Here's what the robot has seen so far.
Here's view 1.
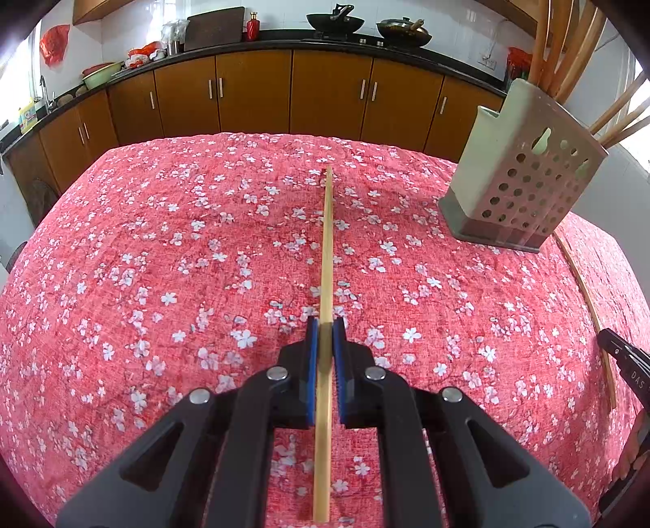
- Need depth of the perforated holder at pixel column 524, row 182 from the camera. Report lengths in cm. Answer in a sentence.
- The perforated holder at pixel column 524, row 182 has a depth from the camera of 14.0 cm.
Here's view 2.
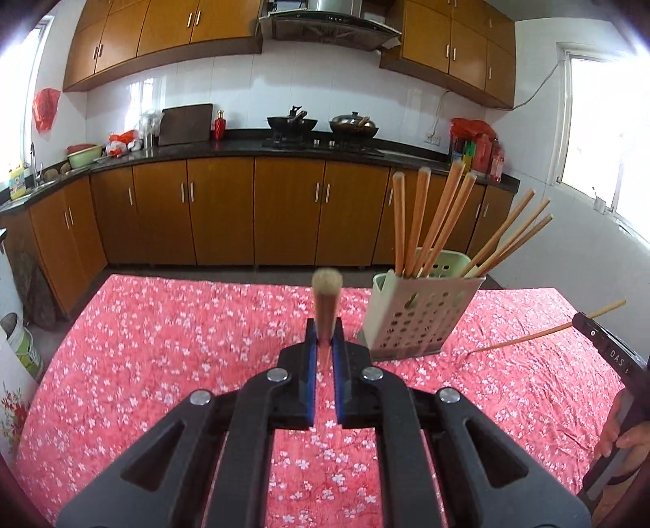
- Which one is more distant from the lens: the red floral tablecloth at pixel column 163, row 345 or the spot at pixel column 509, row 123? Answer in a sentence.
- Comparing the spot at pixel column 509, row 123 and the red floral tablecloth at pixel column 163, row 345, the more distant object is the spot at pixel column 509, row 123.
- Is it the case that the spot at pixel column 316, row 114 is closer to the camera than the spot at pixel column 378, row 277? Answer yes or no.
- No.
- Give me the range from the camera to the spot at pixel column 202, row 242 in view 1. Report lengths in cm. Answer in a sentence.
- Measured from the camera, the spot at pixel column 202, row 242 in view 1 is 16.2 cm away.
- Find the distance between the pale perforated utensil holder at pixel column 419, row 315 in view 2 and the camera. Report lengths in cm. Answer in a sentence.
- The pale perforated utensil holder at pixel column 419, row 315 in view 2 has a depth from the camera of 28.1 cm.
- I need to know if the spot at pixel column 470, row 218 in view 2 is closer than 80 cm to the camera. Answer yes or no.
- No.
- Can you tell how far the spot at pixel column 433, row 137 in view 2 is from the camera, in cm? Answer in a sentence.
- The camera is separated from the spot at pixel column 433, row 137 in view 2 by 177.9 cm.
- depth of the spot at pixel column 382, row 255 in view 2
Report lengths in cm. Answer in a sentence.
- The spot at pixel column 382, row 255 in view 2 sits 166.3 cm from the camera.
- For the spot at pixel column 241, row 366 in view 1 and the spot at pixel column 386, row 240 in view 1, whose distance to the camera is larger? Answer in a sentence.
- Measured from the camera, the farther of the spot at pixel column 241, row 366 in view 1 and the spot at pixel column 386, row 240 in view 1 is the spot at pixel column 386, row 240 in view 1.
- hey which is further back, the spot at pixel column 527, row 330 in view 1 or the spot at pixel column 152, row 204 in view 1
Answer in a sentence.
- Between the spot at pixel column 527, row 330 in view 1 and the spot at pixel column 152, row 204 in view 1, the object deeper in the scene is the spot at pixel column 152, row 204 in view 1.
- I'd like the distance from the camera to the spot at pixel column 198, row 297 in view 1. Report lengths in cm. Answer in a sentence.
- The estimated depth of the spot at pixel column 198, row 297 in view 1 from the camera is 13.5 cm.
